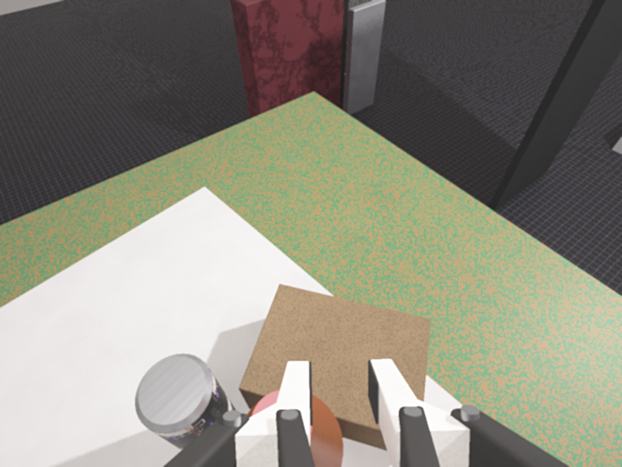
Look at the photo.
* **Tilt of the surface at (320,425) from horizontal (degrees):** 63°
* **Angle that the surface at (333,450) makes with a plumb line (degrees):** 27°
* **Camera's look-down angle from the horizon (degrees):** 51°
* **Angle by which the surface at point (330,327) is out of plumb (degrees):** 90°
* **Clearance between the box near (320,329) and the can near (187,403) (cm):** 1.1 cm
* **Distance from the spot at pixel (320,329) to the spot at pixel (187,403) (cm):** 14.1 cm
